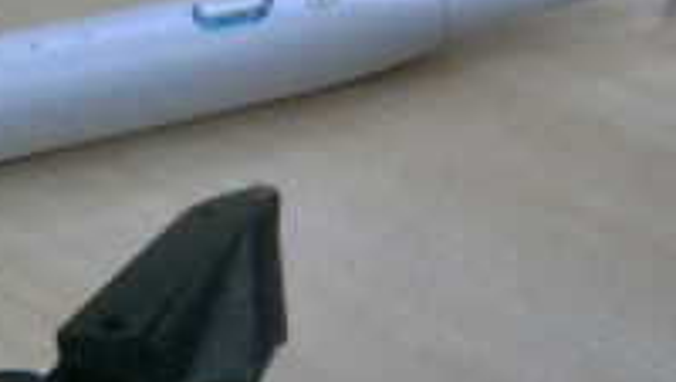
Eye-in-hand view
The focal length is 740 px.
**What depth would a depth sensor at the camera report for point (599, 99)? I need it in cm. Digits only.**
15.8

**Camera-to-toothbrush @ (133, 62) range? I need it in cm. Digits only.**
16.0

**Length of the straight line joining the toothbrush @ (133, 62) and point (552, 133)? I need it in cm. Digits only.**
8.9

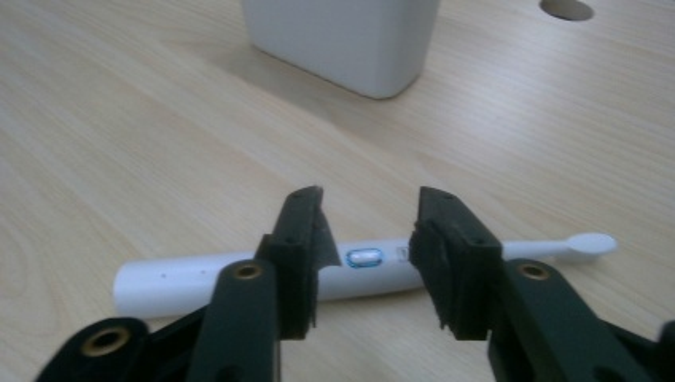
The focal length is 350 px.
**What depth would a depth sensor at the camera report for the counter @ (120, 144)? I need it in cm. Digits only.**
22.5

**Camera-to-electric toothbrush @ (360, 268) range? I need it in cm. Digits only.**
15.2

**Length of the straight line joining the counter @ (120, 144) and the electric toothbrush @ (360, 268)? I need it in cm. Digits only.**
18.1

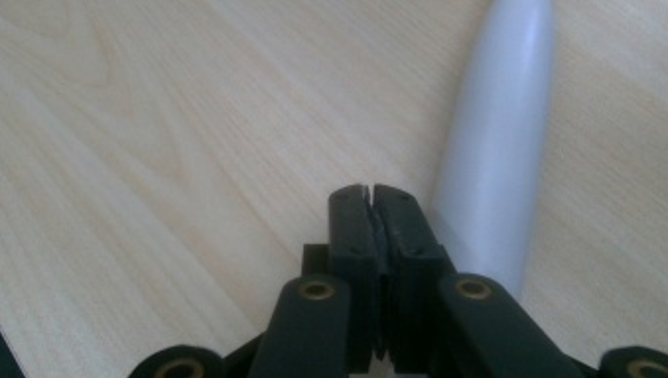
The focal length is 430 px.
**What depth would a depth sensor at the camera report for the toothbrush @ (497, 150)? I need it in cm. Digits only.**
12.0

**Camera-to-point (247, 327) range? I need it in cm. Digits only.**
11.3

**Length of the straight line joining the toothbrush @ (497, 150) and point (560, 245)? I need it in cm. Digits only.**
3.2

